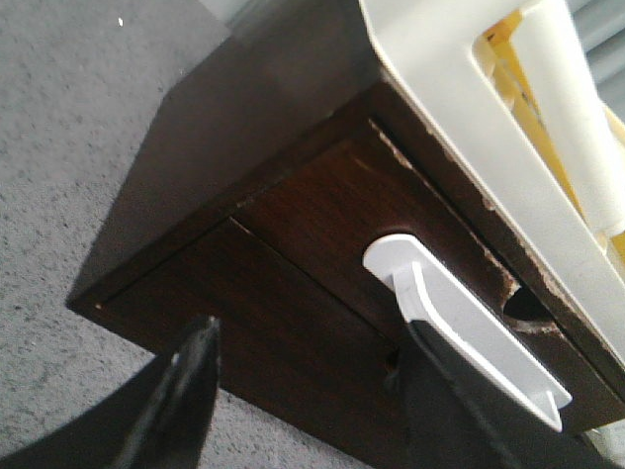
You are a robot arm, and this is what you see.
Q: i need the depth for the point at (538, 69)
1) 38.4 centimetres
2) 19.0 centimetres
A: 2
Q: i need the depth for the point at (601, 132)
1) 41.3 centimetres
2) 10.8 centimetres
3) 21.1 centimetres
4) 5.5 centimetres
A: 3
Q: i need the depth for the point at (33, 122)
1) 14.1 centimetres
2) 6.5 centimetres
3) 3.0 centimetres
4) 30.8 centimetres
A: 4
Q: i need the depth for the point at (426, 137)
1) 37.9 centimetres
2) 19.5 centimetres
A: 2
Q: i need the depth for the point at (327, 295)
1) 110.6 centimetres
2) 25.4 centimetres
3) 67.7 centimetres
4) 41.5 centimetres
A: 2
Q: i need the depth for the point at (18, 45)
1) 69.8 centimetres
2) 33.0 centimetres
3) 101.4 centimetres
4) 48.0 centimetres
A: 2
